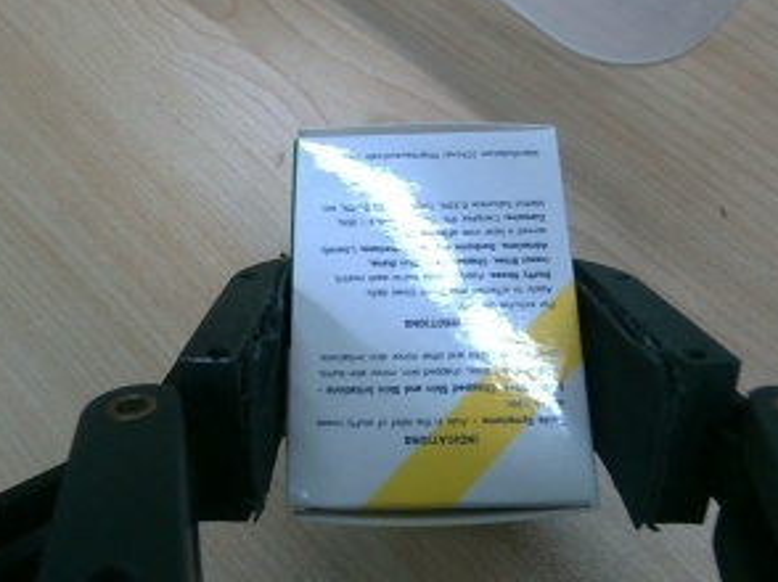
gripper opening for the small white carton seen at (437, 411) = 1.7 in.
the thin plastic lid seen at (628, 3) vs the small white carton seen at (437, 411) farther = The thin plastic lid.
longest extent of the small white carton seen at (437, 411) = 2.3 in.
